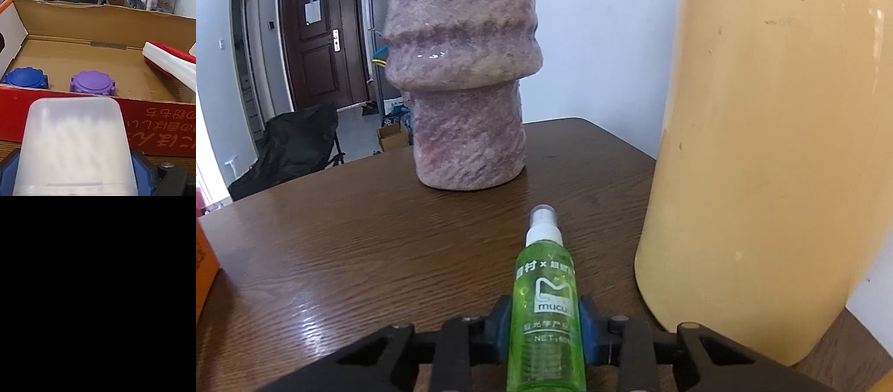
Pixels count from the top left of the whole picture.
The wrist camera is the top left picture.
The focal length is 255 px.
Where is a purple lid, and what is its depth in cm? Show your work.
Pixel: (91, 82)
Endpoints: (70, 80), (115, 84)
Span in pixels = √((115 − 70)² + (84 − 80)²) = 45 px
Physical span ≈ 5.1 cm
Distance = focal length × physical span ÷ span in pixels = 255 × 5.1 ÷ 45 = 28.9 cm
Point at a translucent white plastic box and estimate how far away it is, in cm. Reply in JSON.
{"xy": [74, 154], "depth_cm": 10.8}
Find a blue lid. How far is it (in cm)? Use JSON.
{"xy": [25, 78], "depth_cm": 29.2}
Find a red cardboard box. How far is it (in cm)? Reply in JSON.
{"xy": [157, 131], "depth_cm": 20.9}
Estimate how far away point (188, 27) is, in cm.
37.6
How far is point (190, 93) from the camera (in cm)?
32.0
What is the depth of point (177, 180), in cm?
8.6
